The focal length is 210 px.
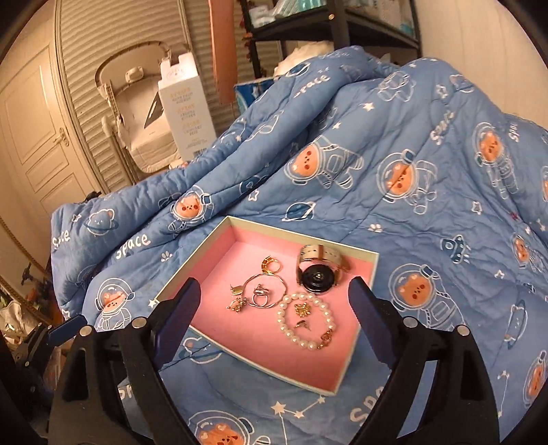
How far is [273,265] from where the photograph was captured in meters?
0.270

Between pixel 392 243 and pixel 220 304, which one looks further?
pixel 392 243

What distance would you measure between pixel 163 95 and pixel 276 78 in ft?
0.951

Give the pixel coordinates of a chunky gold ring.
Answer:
[270, 265]

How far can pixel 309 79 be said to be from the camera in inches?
12.63

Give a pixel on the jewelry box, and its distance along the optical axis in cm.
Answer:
[325,365], 16.5 cm

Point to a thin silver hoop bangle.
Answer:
[285,290]

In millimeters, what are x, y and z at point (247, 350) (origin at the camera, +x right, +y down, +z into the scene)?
(-27, 135, 188)

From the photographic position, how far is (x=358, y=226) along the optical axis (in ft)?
0.972

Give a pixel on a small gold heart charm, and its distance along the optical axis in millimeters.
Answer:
(236, 289), 248 millimeters

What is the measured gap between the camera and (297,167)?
11.88 inches

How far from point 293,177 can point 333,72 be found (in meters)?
0.222

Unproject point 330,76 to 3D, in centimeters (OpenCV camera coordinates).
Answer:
(10.2, -26.0, 30.3)

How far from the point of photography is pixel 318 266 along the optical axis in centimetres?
24.9

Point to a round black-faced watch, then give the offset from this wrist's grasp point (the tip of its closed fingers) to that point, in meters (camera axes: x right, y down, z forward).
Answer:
(317, 274), offset (0.051, 0.027, 0.111)

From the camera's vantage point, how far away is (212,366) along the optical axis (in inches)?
6.86

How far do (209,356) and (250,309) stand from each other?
0.073 m

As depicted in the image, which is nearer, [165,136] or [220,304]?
[220,304]

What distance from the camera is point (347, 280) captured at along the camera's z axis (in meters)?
0.234

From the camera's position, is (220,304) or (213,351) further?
(220,304)

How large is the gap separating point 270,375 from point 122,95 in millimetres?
1411

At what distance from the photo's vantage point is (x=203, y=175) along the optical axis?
348 mm
